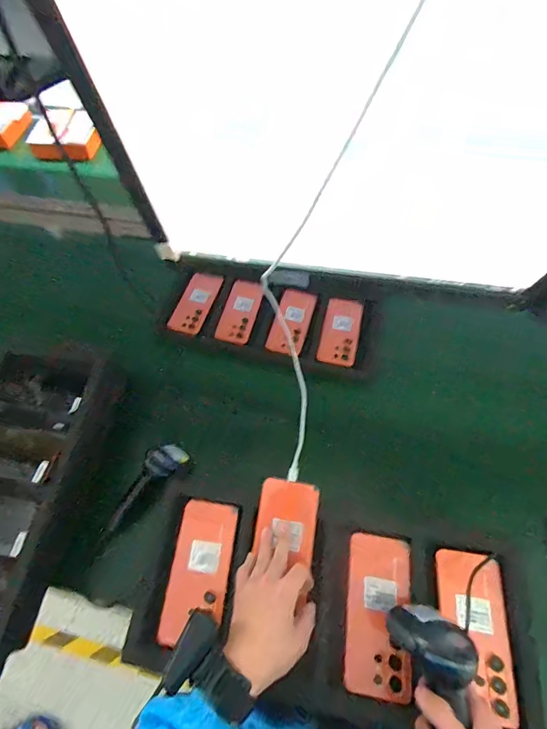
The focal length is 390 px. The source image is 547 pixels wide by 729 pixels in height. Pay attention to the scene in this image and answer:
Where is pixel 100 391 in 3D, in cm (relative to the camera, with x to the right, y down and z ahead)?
(-33.7, 4.9, 73.5)

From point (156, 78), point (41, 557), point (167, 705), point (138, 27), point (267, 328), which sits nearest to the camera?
point (138, 27)

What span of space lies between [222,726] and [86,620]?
4.023 ft

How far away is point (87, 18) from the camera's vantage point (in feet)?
0.650

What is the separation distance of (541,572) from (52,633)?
4.538ft

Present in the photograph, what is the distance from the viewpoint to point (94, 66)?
214 millimetres

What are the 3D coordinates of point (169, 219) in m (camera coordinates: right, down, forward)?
(-0.099, -0.138, 0.349)

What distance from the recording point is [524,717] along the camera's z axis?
490mm

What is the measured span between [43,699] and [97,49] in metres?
1.651

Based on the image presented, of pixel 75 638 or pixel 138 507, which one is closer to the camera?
pixel 138 507

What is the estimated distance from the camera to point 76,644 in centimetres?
129.5

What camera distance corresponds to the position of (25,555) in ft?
2.011

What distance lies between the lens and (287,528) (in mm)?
547

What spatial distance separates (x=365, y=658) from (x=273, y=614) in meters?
0.157

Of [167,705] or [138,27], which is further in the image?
[167,705]

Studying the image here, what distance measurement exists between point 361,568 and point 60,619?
4.000 ft

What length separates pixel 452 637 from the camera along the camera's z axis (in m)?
0.412

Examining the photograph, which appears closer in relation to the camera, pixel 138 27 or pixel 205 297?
pixel 138 27

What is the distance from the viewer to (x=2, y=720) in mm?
1137

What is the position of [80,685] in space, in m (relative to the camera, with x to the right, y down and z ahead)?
(-0.612, 0.999, 1.259)

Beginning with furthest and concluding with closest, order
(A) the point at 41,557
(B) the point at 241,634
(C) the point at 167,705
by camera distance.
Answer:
1. (A) the point at 41,557
2. (B) the point at 241,634
3. (C) the point at 167,705

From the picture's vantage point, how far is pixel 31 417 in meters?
0.693

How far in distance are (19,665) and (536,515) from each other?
1468 mm
